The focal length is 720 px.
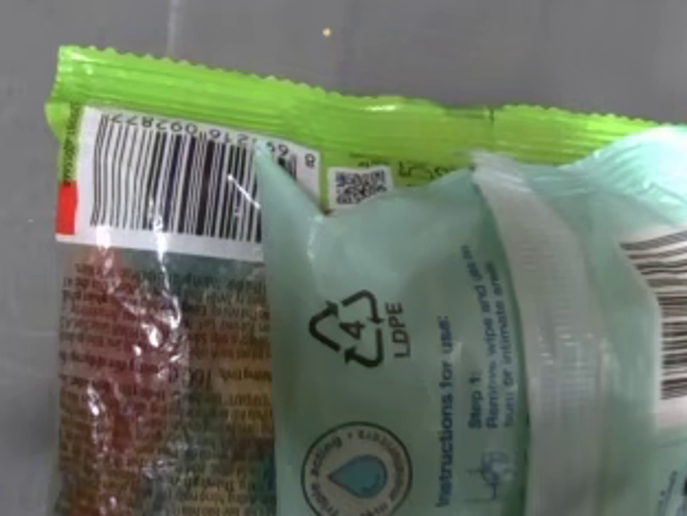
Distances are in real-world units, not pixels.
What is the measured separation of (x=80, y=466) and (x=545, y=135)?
0.320ft

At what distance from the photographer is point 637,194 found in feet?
0.374

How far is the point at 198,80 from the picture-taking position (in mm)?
123

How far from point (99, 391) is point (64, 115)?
4.6 cm

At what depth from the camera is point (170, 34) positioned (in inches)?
4.96

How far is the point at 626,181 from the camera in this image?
0.117 metres

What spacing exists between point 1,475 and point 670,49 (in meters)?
0.149

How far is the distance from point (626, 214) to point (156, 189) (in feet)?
0.243

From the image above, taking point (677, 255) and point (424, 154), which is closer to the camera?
point (677, 255)

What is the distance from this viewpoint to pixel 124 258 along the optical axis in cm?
11.4

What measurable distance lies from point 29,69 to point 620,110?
0.363 feet

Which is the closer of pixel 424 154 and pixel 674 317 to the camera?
pixel 674 317

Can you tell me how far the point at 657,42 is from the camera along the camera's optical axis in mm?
138

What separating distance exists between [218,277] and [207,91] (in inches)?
1.31

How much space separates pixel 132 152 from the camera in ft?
0.380

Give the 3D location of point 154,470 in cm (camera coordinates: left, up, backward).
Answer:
(3.0, -3.3, -11.5)

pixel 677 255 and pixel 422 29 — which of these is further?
pixel 422 29

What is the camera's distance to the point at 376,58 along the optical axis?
13.1 cm

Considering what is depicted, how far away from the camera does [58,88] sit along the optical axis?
0.120 metres

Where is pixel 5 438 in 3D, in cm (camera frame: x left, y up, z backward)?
(5.9, -3.1, -12.7)

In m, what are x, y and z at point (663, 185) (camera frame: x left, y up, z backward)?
(-0.053, 0.012, -0.116)
